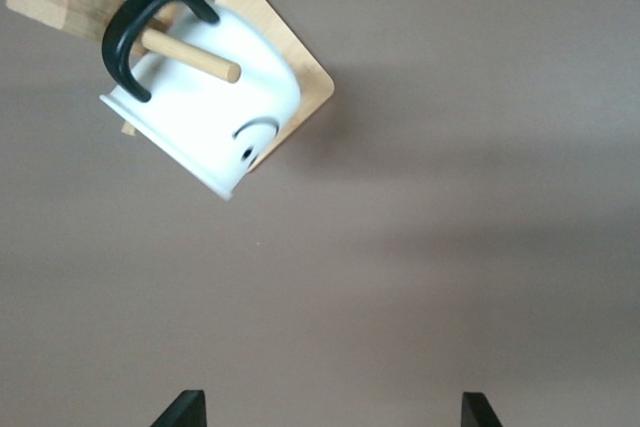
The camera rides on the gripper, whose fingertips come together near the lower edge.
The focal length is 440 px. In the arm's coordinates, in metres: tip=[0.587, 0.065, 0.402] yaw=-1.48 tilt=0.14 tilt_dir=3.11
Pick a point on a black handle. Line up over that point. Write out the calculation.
Black handle: pixel (128, 22)
Where the gripper would land: (358, 228)
Gap right in the picture: about -0.097 m
Gap up in the picture: about 0.158 m
Picture right, in the arm's axes = (cos(yaw), sin(yaw)) = (cos(-1.48), sin(-1.48)) = (0.091, -0.996)
Picture up, in the arm's axes = (-sin(yaw), cos(yaw)) = (0.996, 0.091)
Move = gap right * picture right + gap up * picture up = -0.097 * (0.091, -0.996) + 0.158 * (0.996, 0.091) = (0.149, 0.111) m
New position = tip + move = (0.587, 0.065) + (0.149, 0.111) = (0.736, 0.176) m
Distance to move = sqrt(0.149^2 + 0.111^2) = 0.186 m
Lined up already (within 0.02 m)? 0.186 >= 0.02, so no
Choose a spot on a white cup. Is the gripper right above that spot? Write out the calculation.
White cup: pixel (215, 123)
Where the gripper would land: (358, 228)
Gap right in the picture: about -0.071 m
Gap up in the picture: about 0.114 m
Picture right, in the arm's axes = (cos(yaw), sin(yaw)) = (cos(-1.48), sin(-1.48)) = (0.091, -0.996)
Picture up, in the arm's axes = (-sin(yaw), cos(yaw)) = (0.996, 0.091)
Move = gap right * picture right + gap up * picture up = -0.071 * (0.091, -0.996) + 0.114 * (0.996, 0.091) = (0.107, 0.081) m
New position = tip + move = (0.587, 0.065) + (0.107, 0.081) = (0.694, 0.146) m
Distance to move = sqrt(0.107^2 + 0.081^2) = 0.134 m
Lined up (within 0.02 m)? 0.134 >= 0.02, so no
